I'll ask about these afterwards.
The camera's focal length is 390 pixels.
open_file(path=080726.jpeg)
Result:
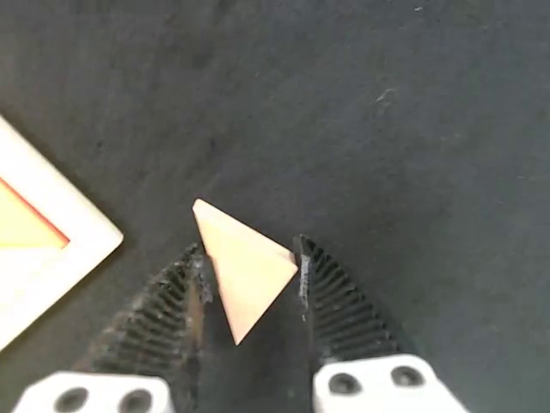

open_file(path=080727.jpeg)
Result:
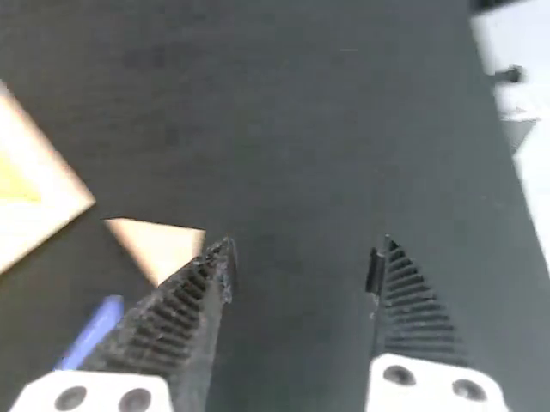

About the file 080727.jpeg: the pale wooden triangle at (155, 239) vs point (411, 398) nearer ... Point (411, 398).
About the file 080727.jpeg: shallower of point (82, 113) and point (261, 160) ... Point (82, 113).
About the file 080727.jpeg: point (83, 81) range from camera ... 152 mm.
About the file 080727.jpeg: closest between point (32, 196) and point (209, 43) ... Point (32, 196).
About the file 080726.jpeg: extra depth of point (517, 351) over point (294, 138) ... 56 mm.
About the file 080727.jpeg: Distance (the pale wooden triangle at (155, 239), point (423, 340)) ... 112 mm.
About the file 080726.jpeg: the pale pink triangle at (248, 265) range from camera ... 132 mm.
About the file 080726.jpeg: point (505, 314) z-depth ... 197 mm.
